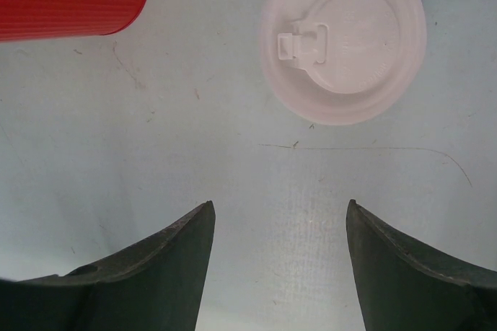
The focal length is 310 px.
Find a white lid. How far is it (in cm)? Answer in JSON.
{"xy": [344, 46], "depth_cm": 18.8}
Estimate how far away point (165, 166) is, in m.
0.286
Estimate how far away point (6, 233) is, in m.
0.373
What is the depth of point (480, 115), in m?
0.215
